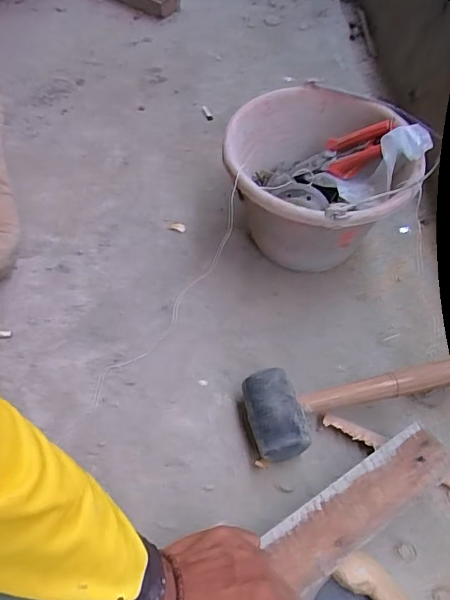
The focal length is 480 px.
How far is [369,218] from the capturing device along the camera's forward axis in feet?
1.821

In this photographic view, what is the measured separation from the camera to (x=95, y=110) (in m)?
0.894

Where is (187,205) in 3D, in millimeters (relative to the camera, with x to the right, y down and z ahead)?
(-60, -149, 758)

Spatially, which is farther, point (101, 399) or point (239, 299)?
point (239, 299)

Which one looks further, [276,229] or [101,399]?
[276,229]

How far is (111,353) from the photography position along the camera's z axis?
60.3 cm

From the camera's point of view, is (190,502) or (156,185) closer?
(190,502)

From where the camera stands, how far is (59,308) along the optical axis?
25.06 inches

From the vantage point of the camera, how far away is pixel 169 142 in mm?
850

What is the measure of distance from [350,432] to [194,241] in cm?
34.3

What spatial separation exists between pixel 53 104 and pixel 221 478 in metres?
0.737

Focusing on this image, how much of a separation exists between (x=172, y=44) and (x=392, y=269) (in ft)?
2.315

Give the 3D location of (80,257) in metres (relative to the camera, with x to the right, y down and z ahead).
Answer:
(-0.207, -0.061, 0.688)

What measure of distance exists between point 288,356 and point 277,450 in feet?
0.493

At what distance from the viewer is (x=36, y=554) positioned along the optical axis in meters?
0.252

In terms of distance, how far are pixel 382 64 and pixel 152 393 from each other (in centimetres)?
94.8

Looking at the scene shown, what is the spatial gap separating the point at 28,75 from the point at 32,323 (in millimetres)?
571

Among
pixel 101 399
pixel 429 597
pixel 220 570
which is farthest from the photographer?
pixel 101 399

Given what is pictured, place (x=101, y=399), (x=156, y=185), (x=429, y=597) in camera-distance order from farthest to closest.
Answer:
(x=156, y=185) > (x=101, y=399) > (x=429, y=597)

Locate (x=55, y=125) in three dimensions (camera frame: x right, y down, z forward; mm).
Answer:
(-299, -308, 850)

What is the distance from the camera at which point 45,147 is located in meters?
0.815

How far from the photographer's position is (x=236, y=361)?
0.606 m

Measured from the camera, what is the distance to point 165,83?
3.138ft
